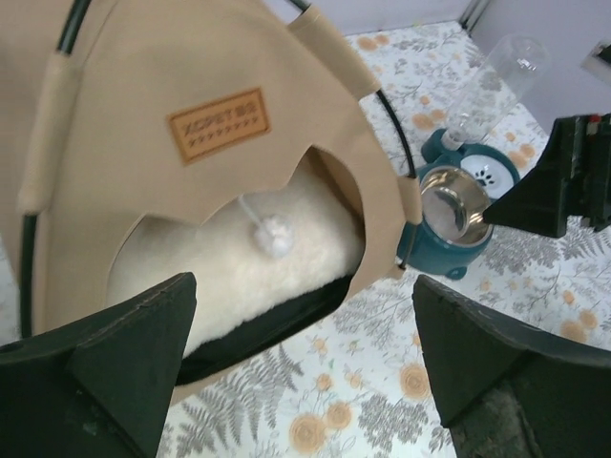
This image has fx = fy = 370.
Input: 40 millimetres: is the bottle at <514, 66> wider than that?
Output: yes
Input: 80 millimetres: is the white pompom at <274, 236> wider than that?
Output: no
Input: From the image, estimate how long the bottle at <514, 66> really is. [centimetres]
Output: 18.2 centimetres
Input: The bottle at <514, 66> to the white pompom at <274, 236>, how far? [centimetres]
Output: 36.1 centimetres
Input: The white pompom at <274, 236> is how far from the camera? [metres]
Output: 0.339 metres
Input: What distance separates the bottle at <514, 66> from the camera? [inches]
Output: 17.5 inches
